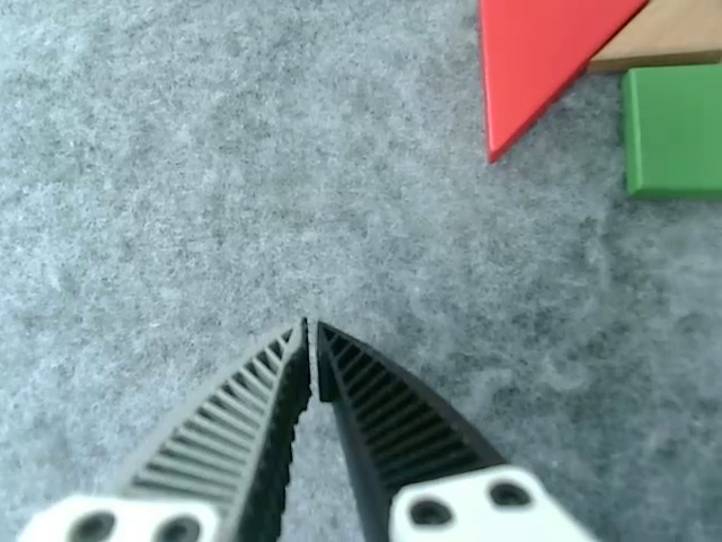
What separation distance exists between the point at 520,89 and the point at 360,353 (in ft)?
0.280

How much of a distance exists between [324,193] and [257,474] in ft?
0.288

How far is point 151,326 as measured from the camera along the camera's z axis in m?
0.152

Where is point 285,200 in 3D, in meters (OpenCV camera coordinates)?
(-0.020, -0.020, 0.153)

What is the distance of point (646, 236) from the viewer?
5.39 inches

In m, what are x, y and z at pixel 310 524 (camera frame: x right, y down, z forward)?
(-0.011, 0.070, 0.141)

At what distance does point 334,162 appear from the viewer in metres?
0.152

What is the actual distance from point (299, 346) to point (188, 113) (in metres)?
0.089

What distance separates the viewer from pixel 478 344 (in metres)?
0.139

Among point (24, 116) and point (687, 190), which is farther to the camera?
point (24, 116)

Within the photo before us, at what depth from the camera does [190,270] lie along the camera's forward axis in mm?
153

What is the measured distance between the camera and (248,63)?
162 mm

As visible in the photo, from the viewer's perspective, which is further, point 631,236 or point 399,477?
point 631,236

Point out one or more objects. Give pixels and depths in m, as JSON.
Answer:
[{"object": "red triangle", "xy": [542, 58], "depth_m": 0.141}]

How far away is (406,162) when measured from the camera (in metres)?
0.149

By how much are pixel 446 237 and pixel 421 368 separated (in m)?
0.037

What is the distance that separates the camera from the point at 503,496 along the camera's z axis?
7.6 cm
